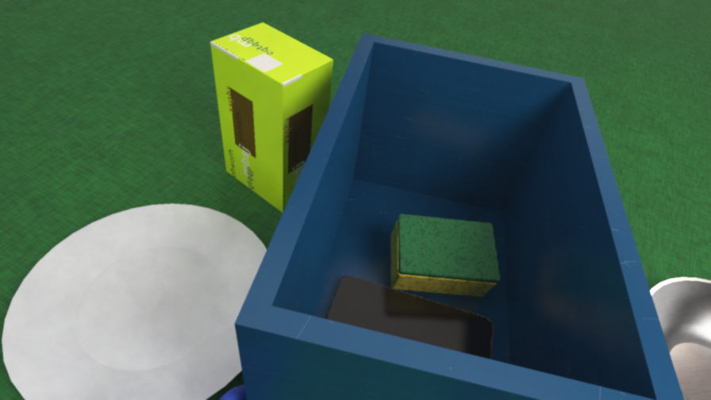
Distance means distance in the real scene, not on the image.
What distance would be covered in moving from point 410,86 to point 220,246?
0.763ft

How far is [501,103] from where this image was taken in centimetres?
41.4

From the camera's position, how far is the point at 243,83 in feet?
1.298

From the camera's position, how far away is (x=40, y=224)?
1.402ft

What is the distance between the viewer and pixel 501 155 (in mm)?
454

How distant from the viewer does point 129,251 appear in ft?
1.351

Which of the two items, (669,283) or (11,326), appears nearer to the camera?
(11,326)

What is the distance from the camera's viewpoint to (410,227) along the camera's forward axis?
0.401 metres

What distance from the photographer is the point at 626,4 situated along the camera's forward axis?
1034mm

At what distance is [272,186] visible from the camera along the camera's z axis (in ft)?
1.498

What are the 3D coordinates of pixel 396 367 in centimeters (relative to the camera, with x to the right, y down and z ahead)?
(1.8, 7.3, 19.6)

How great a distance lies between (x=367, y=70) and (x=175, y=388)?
296mm

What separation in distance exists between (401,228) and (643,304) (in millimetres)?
202

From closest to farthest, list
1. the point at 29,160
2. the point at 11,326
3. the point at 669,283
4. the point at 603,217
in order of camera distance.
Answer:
1. the point at 603,217
2. the point at 11,326
3. the point at 669,283
4. the point at 29,160

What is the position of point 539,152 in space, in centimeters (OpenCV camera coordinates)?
(17.6, -4.5, 43.0)

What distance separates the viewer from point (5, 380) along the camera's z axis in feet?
1.078

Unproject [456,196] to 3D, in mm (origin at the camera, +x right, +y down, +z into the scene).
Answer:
(114, -4, 504)

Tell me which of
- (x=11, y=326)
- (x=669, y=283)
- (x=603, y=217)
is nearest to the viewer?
(x=603, y=217)

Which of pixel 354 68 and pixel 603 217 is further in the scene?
pixel 354 68

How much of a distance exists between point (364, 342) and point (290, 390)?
0.068 meters

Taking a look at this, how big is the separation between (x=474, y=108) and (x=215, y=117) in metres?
0.327

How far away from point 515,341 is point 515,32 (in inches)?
26.29

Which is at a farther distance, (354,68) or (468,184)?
(468,184)
